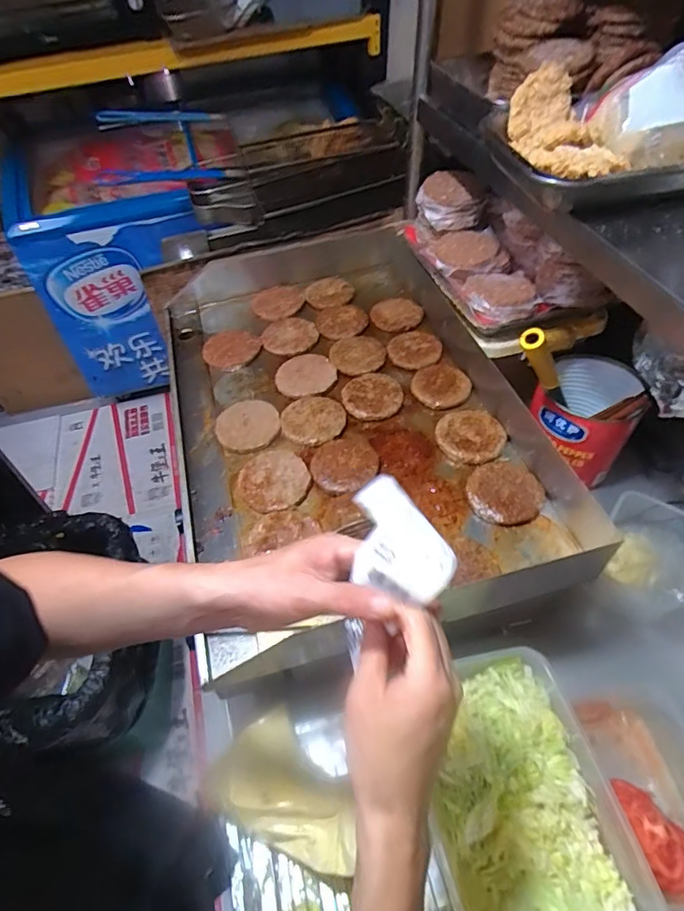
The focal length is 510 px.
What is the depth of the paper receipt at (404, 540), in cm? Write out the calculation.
Edges: (393, 477), (393, 596)
Physical size ≈ 8.0 cm
Size in the image = 596 - 477 = 119 px
Distance from the camera = focal length * physical size / size in the image = 510 * 8.0 / 119 = 34.3 cm
